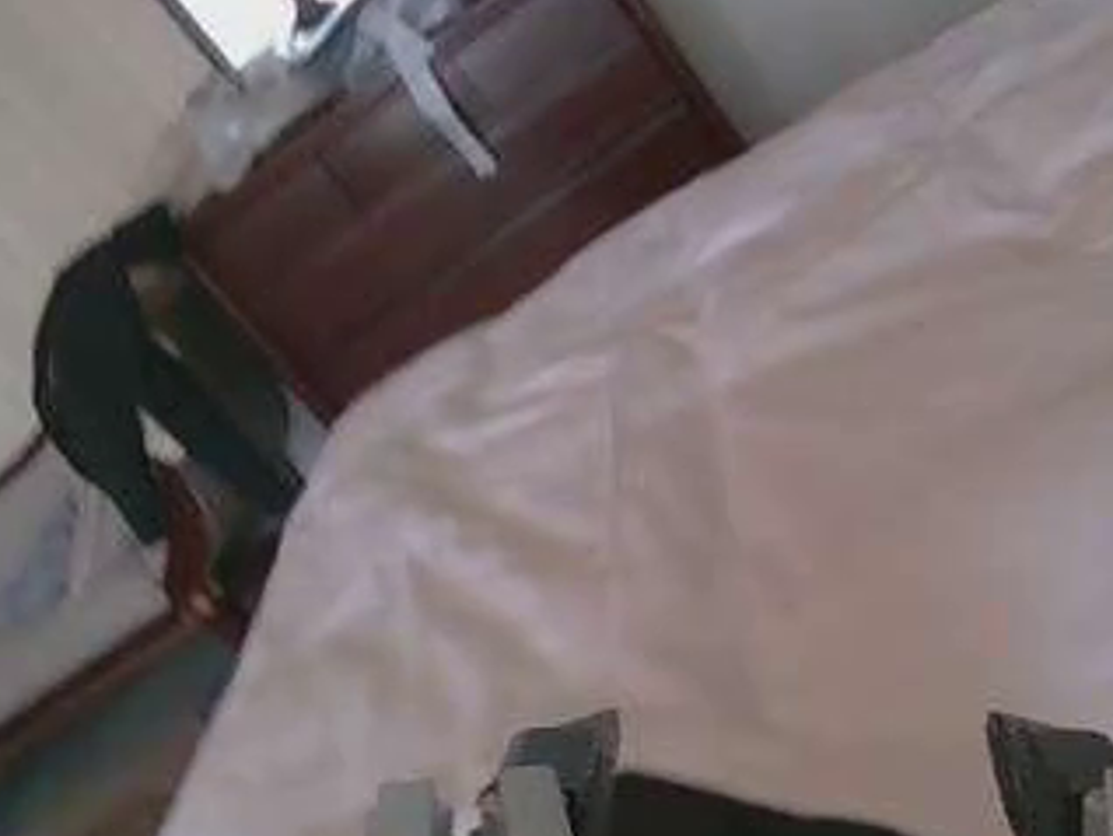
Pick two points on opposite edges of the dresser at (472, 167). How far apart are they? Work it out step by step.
Actual size ≈ 114.6 cm
Endpoints: (238, 324), (666, 38)
Apparent size = √((666 − 238)² + (324 − 38)²) = 515 px
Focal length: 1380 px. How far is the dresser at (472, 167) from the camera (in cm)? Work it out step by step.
Depth = focal length × actual size ÷ apparent size = 1380 × 114.6 ÷ 515 = 307.1 cm
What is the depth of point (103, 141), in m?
3.315
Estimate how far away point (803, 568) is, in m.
0.735
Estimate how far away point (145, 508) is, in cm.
288.4
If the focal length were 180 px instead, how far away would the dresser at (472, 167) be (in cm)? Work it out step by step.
Depth = focal length × actual size ÷ apparent size = 180 × 114.6 ÷ 515 = 40.1 cm
